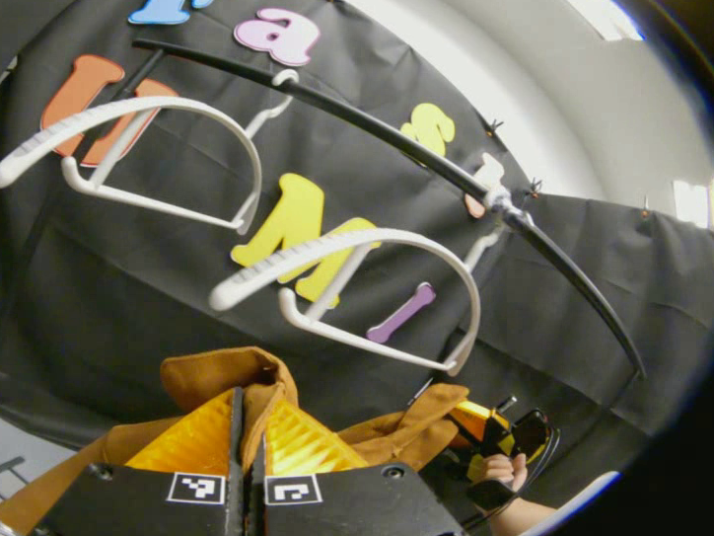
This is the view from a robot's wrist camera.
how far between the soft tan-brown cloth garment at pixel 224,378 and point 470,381 1.015 m
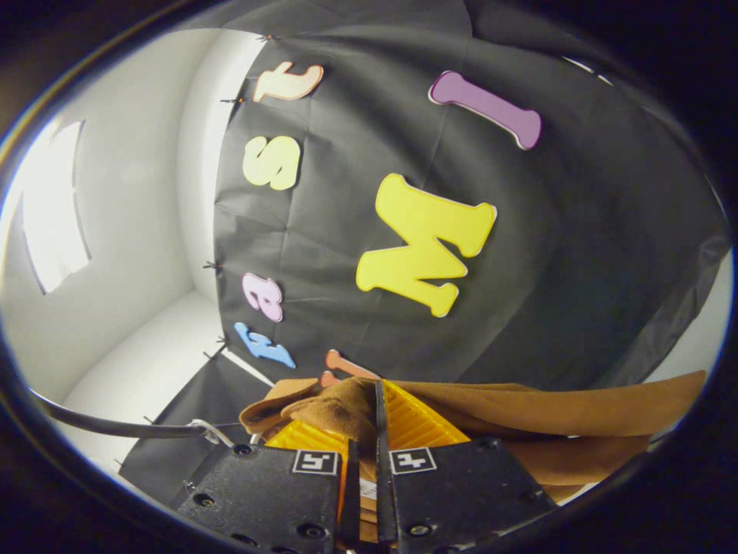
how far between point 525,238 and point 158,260 2.554 m
